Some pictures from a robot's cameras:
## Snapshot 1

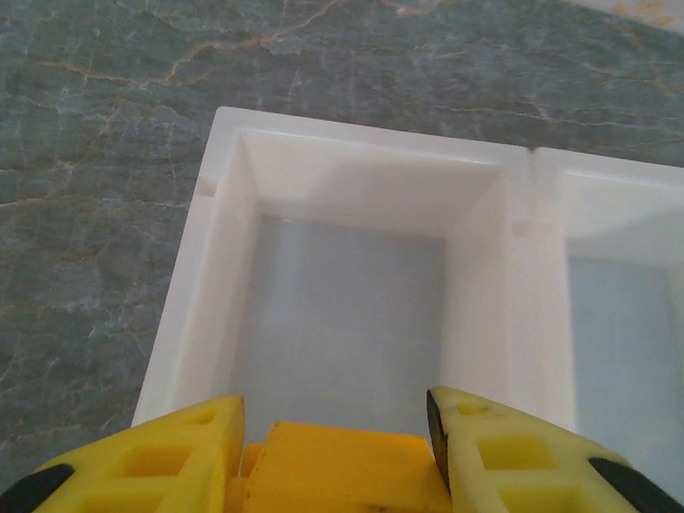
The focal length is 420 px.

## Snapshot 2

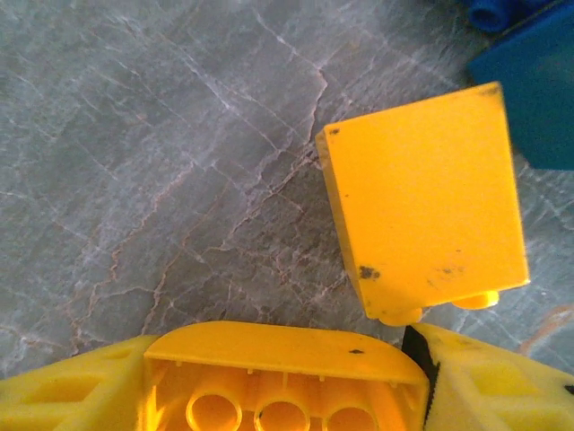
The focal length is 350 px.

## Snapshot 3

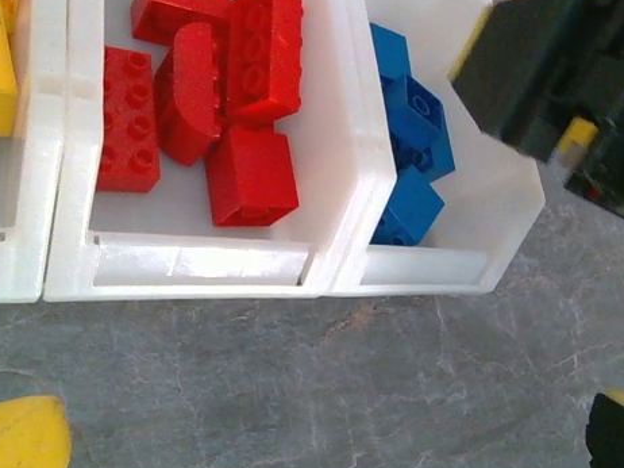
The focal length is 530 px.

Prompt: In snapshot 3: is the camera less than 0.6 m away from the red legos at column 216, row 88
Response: yep

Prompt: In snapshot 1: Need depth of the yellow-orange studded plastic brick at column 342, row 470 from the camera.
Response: 0.068 m

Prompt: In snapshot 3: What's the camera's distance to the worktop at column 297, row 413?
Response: 0.260 m

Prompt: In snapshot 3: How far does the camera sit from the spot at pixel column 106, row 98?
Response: 0.230 m

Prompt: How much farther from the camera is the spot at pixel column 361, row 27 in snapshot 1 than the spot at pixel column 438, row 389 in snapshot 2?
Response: 0.211 m

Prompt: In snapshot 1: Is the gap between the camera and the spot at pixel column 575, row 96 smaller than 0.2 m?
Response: nope

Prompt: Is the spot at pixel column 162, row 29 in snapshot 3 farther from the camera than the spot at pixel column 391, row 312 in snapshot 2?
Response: yep

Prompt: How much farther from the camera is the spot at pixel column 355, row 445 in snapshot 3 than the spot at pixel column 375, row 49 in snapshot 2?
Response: 0.181 m

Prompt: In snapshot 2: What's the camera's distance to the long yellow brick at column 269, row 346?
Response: 0.081 m

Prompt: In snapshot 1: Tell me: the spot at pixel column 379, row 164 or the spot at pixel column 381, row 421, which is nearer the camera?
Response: the spot at pixel column 379, row 164

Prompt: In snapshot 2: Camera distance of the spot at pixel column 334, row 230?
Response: 0.098 m

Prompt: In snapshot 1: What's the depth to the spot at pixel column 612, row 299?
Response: 0.220 m

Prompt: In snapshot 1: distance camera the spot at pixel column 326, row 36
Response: 0.273 m

